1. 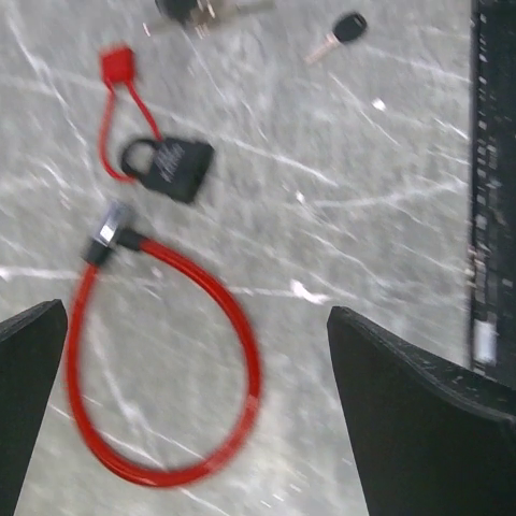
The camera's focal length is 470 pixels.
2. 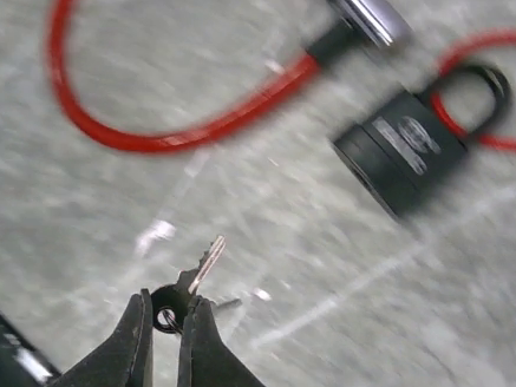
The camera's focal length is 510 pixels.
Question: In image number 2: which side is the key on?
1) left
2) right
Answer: 1)

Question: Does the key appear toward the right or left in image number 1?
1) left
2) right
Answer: 2)

